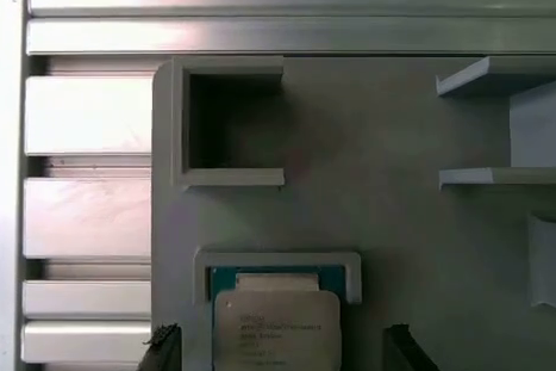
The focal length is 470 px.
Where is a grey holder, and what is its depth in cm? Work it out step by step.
Position in the image: (549, 91)
Edges: (517, 57), (519, 182)
Apparent span = sqrt((519 - 517)**2 + (182 - 57)**2) = 125 px
Physical span ~ 3.7 cm
Depth = focal length * physical span / apparent span = 470 * 3.7 / 125 = 13.9 cm
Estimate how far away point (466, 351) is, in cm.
17.3
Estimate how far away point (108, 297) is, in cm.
18.2
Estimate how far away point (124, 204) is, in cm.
18.3
